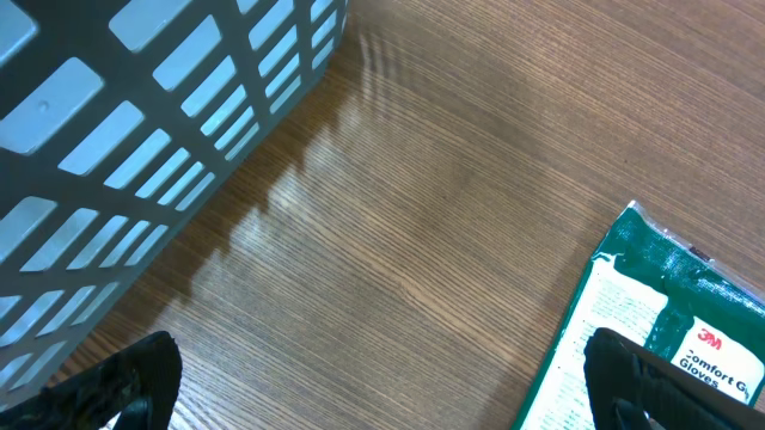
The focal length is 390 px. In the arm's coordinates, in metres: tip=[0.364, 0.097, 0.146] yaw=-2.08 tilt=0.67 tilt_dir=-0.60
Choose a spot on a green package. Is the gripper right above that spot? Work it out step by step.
Green package: at (658, 293)
Going straight down, the gripper lands at: (365, 319)
Gap right in the picture ≈ 0.194 m
Gap up in the picture ≈ 0.018 m
Picture right, in the arm's axes = (cos(yaw), sin(yaw)) = (cos(-2.08), sin(-2.08)) = (-0.487, -0.873)
Picture up, in the arm's axes = (-sin(yaw), cos(yaw)) = (0.873, -0.487)
Move = gap right · picture right + gap up · picture up = 0.194 · (-0.487, -0.873) + 0.018 · (0.873, -0.487) = (-0.079, -0.178) m
Target = tip + move = (0.364, 0.097) + (-0.079, -0.178) = (0.285, -0.081) m
Distance to move = √((-0.079)² + (-0.178)²) = 0.195 m
Lined up (within 0.02 m)? 0.195 ≥ 0.02, so no
